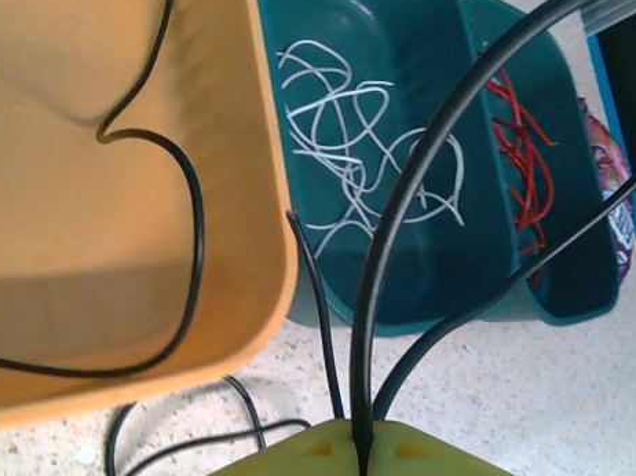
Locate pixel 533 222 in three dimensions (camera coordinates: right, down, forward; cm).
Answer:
(18.8, -1.4, 45.4)

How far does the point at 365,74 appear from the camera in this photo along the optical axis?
0.369 meters

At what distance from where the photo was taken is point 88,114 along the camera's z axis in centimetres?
24.6

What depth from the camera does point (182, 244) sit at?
0.840 feet

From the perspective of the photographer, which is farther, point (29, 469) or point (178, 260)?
point (178, 260)

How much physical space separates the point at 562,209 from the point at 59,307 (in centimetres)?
39.7

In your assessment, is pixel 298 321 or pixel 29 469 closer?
pixel 29 469

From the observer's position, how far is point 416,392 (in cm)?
33.5

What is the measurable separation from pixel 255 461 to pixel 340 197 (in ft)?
0.855

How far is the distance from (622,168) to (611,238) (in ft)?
0.582

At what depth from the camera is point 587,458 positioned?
1.460 feet

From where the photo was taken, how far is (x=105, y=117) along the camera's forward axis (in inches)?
9.85

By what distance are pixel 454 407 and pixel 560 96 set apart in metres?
0.284

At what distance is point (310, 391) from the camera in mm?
287

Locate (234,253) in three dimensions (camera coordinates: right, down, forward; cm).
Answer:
(-3.6, 0.7, 23.9)

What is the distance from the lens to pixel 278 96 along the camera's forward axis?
23.3 centimetres

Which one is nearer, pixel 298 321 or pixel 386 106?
pixel 298 321

